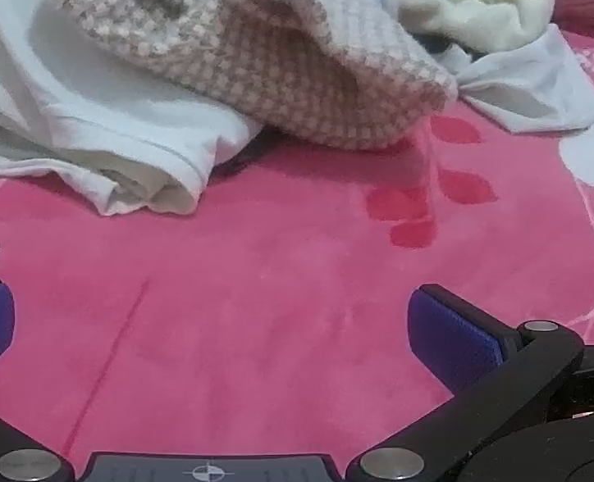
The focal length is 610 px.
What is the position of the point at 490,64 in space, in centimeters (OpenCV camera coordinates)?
(18.8, -16.1, 55.4)

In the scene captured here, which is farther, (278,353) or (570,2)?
(570,2)

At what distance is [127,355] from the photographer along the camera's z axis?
0.29 meters

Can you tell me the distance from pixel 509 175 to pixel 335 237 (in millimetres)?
179

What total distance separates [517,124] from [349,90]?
0.18 meters

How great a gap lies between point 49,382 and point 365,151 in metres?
0.30

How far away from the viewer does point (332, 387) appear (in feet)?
0.97

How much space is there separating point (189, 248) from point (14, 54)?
167 millimetres

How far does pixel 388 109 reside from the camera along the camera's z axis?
44.3 centimetres

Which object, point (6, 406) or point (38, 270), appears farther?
point (38, 270)

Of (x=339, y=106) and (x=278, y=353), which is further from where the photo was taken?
(x=339, y=106)

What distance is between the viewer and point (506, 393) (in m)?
0.09

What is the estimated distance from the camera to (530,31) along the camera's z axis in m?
0.56

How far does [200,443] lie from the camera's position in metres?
0.26

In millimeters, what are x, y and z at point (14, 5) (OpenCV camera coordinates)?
(-187, -154, 359)

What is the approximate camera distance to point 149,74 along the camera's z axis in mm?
393

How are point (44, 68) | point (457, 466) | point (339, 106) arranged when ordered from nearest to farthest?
point (457, 466), point (44, 68), point (339, 106)

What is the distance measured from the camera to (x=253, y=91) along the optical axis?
16.46 inches

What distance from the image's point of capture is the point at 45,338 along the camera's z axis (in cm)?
28.3

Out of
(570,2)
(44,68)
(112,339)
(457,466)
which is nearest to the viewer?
(457,466)

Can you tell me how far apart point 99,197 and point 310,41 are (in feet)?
0.61

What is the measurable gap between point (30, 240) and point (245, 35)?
20.0 centimetres

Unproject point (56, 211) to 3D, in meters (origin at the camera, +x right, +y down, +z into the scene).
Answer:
(-0.147, -0.016, 0.359)
